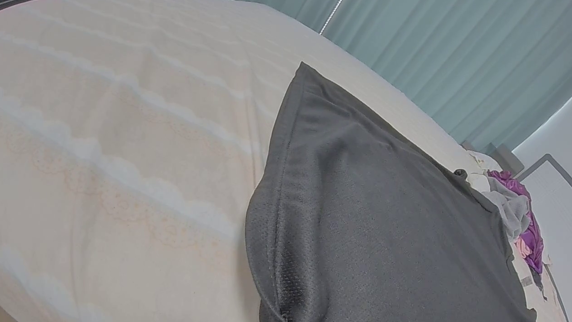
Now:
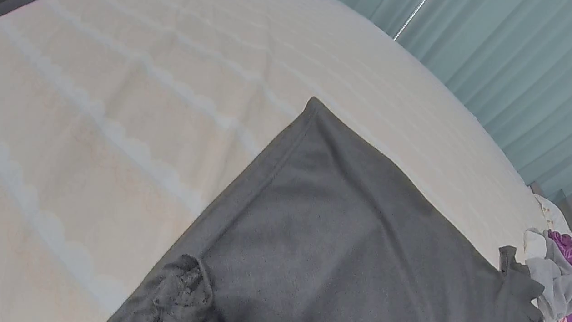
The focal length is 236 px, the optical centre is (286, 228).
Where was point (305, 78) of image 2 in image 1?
[277, 66]
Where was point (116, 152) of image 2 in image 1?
[164, 112]
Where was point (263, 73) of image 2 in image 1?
[248, 61]
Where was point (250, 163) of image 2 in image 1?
[272, 121]
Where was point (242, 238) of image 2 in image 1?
[293, 167]
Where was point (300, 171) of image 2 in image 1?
[308, 126]
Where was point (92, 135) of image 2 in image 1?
[134, 100]
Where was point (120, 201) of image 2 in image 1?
[186, 146]
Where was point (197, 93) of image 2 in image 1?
[207, 74]
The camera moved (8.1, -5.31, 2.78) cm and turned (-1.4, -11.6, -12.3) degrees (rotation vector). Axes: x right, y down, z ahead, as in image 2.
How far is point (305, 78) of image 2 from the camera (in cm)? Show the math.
Match in image 1: (277, 66)
Lens distortion: too large to triangulate
Depth by eye ~ 28.1 cm
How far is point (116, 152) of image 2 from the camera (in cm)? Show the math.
Match in image 1: (164, 112)
Lens distortion: too large to triangulate
Depth by eye ~ 14.0 cm
